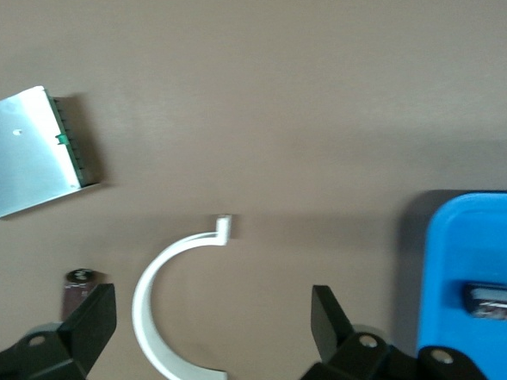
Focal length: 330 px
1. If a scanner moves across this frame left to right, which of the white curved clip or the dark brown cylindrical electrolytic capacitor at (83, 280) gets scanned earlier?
the dark brown cylindrical electrolytic capacitor
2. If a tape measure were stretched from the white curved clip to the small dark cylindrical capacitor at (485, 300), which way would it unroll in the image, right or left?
right
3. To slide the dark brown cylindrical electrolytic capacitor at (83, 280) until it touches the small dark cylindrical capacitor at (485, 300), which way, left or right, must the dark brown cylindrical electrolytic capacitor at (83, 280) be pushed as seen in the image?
right
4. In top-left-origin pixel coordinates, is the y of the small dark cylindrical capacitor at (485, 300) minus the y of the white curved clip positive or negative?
negative
